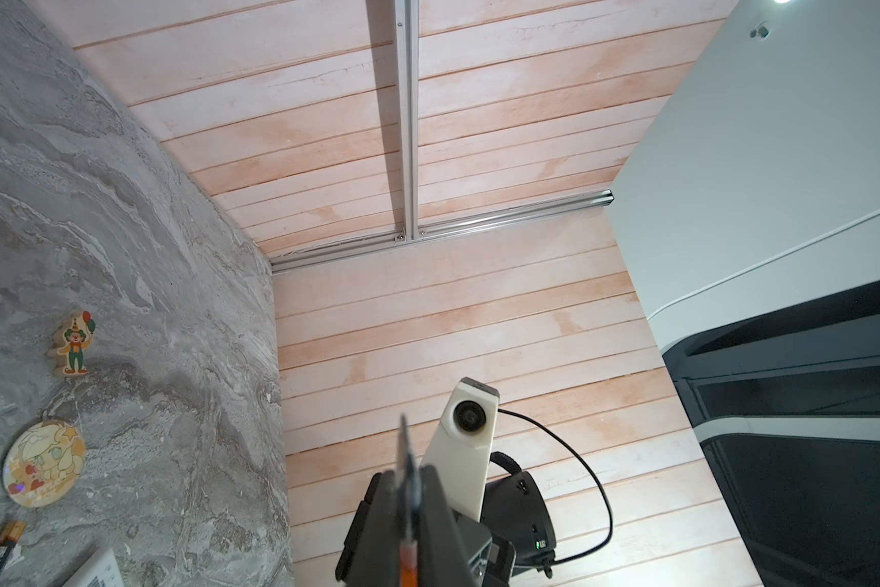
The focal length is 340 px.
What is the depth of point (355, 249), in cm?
92.2
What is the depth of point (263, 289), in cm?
78.9
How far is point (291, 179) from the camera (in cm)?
67.5
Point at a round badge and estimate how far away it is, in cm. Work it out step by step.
Pixel: (46, 456)
Opposite edges: (13, 443), (74, 481)
Size in the image = sqrt((74 - 13)**2 + (481 - 443)**2) = 72 px
Actual size ~ 5.2 cm
Distance = focal length * actual size / size in the image = 340 * 5.2 / 72 = 24.6 cm
